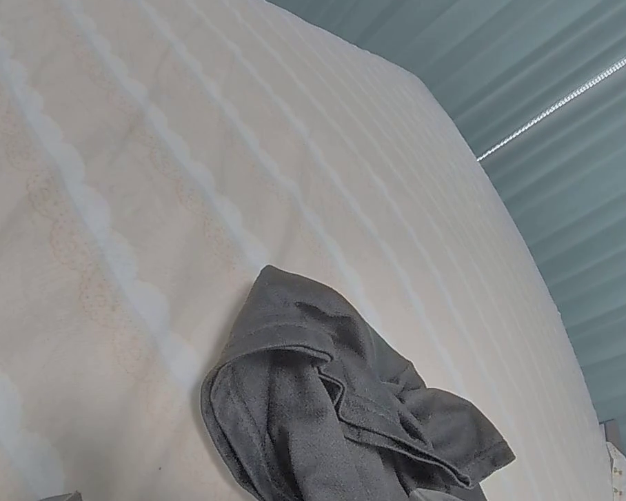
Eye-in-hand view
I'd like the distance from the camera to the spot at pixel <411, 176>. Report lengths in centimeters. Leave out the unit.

51.5

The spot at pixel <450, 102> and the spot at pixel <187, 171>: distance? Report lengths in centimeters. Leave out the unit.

147.3

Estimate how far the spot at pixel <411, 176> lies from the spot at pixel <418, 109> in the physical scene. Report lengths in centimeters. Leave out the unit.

43.5

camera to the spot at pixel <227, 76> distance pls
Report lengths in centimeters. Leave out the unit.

31.3

